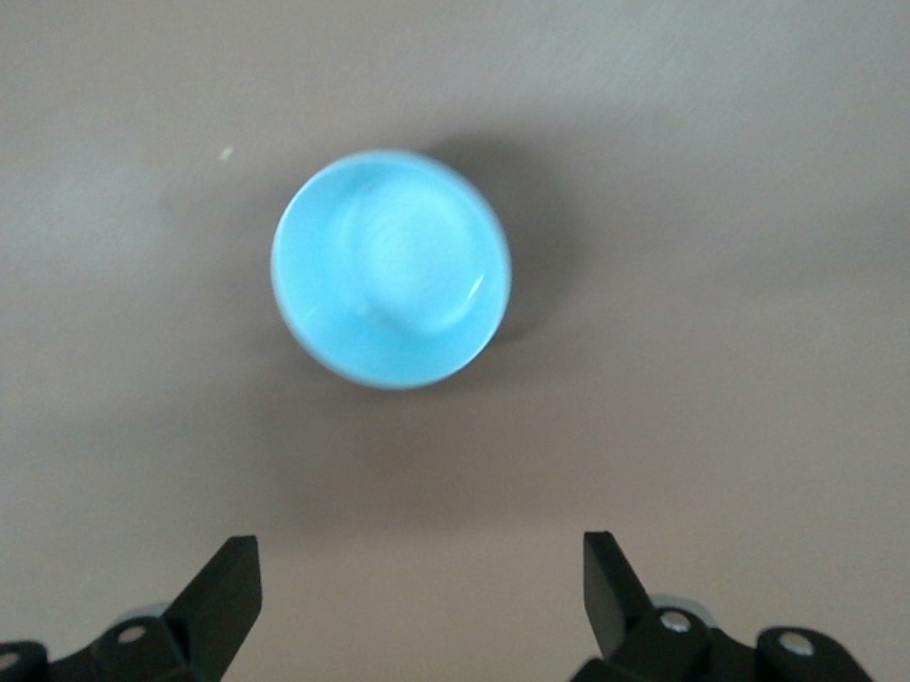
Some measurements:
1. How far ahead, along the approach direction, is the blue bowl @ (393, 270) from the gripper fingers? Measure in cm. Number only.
16.7
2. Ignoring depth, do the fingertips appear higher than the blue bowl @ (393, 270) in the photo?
no
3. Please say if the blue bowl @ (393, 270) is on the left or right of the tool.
left
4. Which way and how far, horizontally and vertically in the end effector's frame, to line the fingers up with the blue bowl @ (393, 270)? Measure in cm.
left by 2.6, up by 8.3
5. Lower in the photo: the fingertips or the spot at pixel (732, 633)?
the spot at pixel (732, 633)
